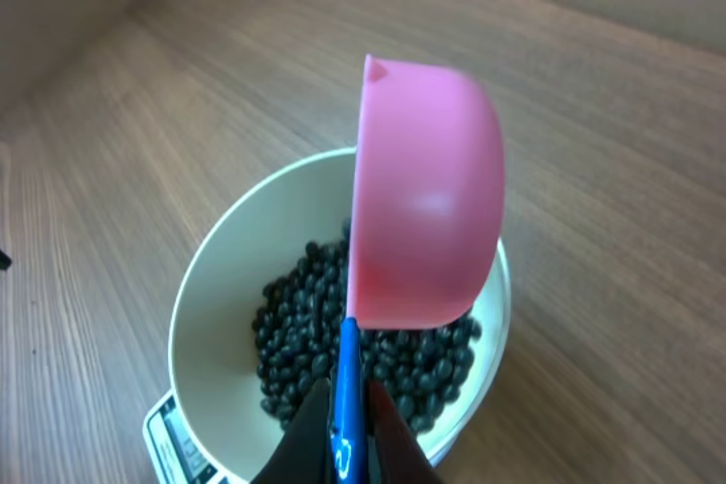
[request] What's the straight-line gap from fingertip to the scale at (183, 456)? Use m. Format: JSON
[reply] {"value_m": 0.239}
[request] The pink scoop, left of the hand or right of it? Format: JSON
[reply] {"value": "right"}
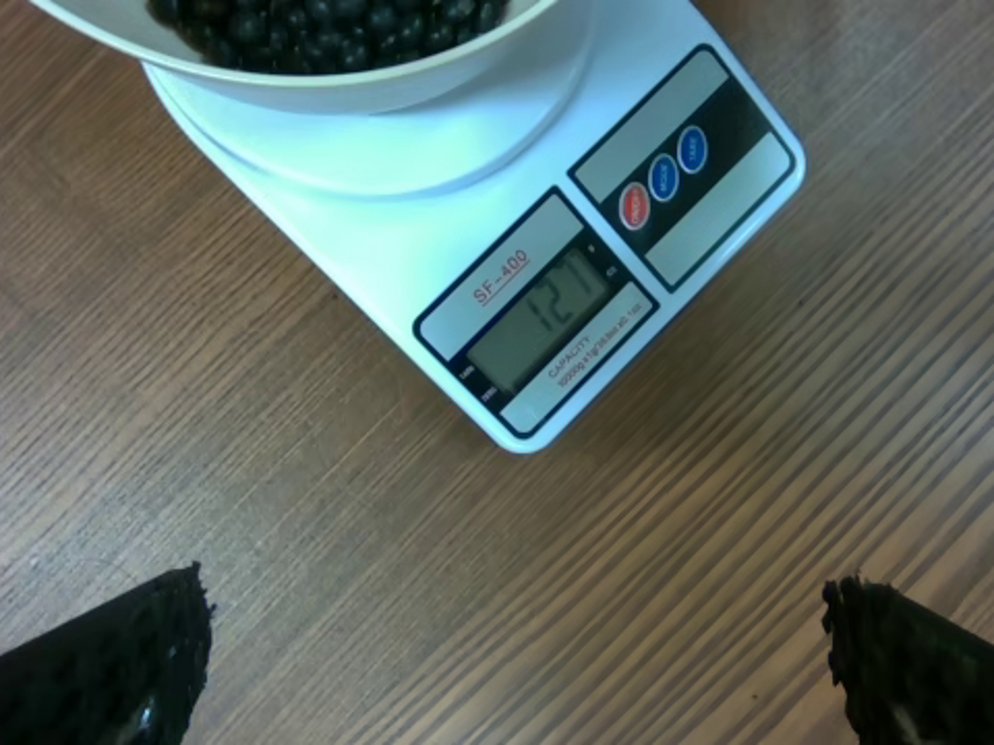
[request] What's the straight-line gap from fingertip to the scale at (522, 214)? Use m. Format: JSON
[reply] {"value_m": 0.153}
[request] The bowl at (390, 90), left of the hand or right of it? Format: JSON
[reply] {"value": "left"}
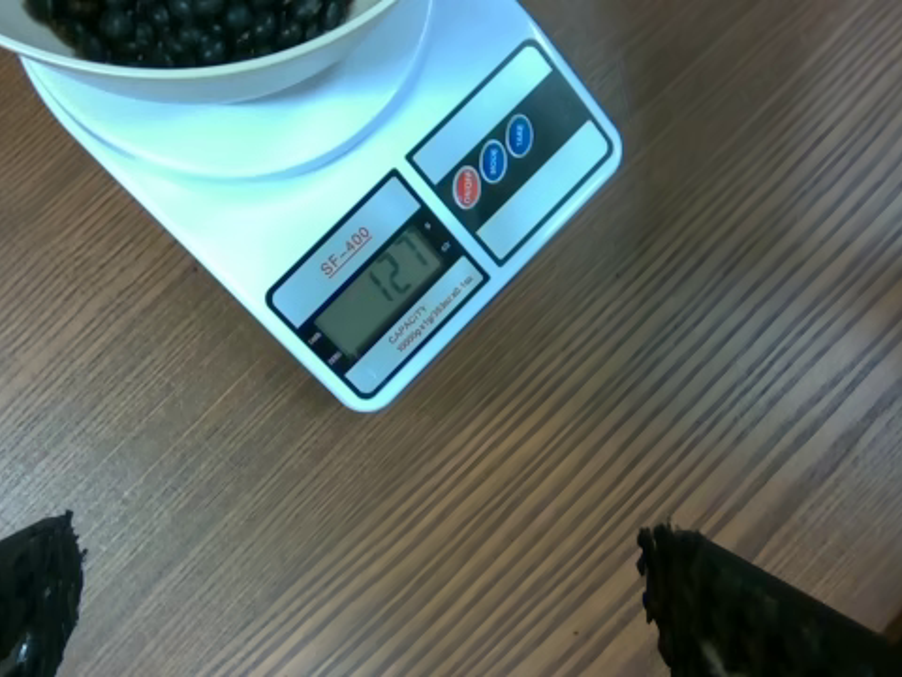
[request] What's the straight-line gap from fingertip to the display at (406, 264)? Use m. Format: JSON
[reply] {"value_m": 0.147}
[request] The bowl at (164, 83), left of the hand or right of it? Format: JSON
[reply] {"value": "left"}
